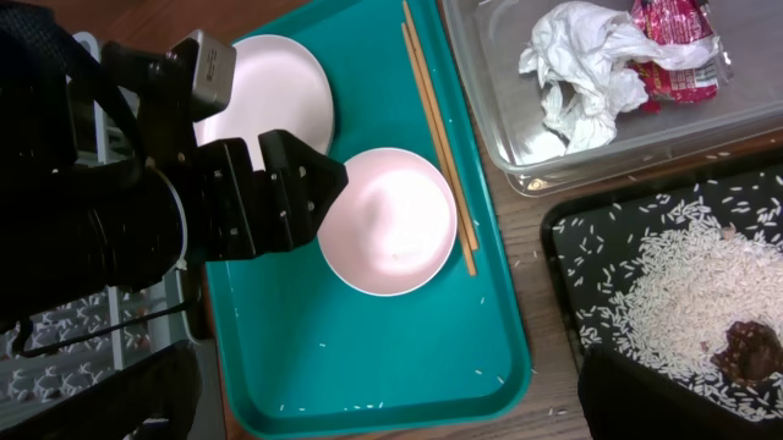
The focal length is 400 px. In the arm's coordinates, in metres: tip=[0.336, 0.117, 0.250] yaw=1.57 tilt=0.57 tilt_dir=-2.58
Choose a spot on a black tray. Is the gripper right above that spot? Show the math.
Black tray: at (735, 171)
Where the gripper would land: (487, 273)
Error right in the picture ~ 0.173 m
Error up in the picture ~ 0.078 m
Picture right, in the arm's axes = (cos(yaw), sin(yaw)) = (cos(1.57), sin(1.57)) = (0.001, 1.000)
Picture up, in the arm's axes = (-sin(yaw), cos(yaw)) = (-1.000, 0.001)
Move = error right * picture right + error up * picture up = 0.173 * (0.001, 1.000) + 0.078 * (-1.000, 0.001) = (-0.078, 0.173) m
New position = tip + move = (0.336, 0.117) + (-0.078, 0.173) = (0.258, 0.290) m
Distance to move = sqrt((-0.078)**2 + 0.173**2) = 0.190 m
Lined up (within 0.02 m)? 0.190 >= 0.02, so no
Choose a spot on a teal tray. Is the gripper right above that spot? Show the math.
Teal tray: at (349, 361)
Where the gripper would land: (487, 273)
Error right in the picture ~ -0.129 m
Error up in the picture ~ -0.087 m
Picture right, in the arm's axes = (cos(yaw), sin(yaw)) = (cos(1.57), sin(1.57)) = (0.001, 1.000)
Picture up, in the arm's axes = (-sin(yaw), cos(yaw)) = (-1.000, 0.001)
Move = error right * picture right + error up * picture up = -0.129 * (0.001, 1.000) + (-0.087) * (-1.000, 0.001) = (0.087, -0.129) m
New position = tip + move = (0.336, 0.117) + (0.087, -0.129) = (0.423, -0.012) m
Distance to move = sqrt(0.087**2 + (-0.129)**2) = 0.156 m
Lined up (within 0.02 m)? 0.156 >= 0.02, so no
